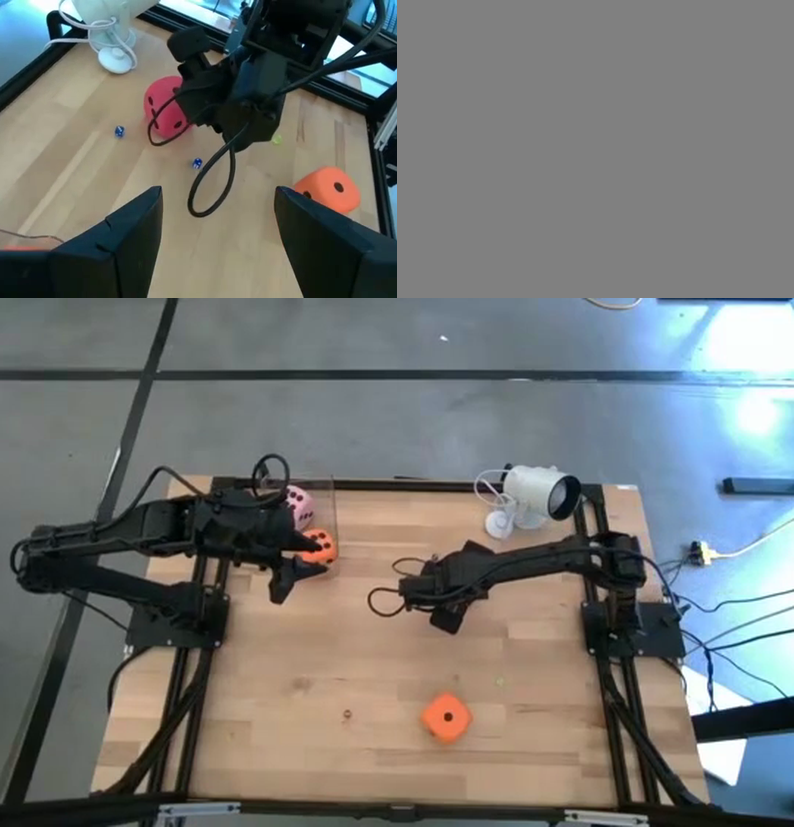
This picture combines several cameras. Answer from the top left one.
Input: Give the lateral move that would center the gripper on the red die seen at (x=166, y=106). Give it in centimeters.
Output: left by 5
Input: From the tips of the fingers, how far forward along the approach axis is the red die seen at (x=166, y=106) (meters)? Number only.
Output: 0.36
